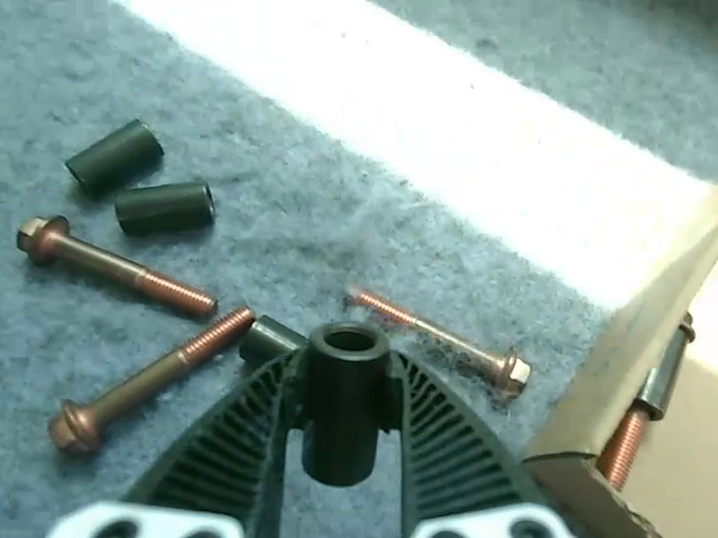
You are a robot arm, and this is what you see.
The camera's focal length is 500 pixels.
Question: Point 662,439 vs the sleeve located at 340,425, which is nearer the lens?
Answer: the sleeve located at 340,425

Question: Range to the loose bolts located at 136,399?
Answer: 17.3 cm

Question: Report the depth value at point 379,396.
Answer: 11.6 cm

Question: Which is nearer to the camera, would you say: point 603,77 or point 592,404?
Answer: point 592,404

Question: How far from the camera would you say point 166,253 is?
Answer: 20.3 cm

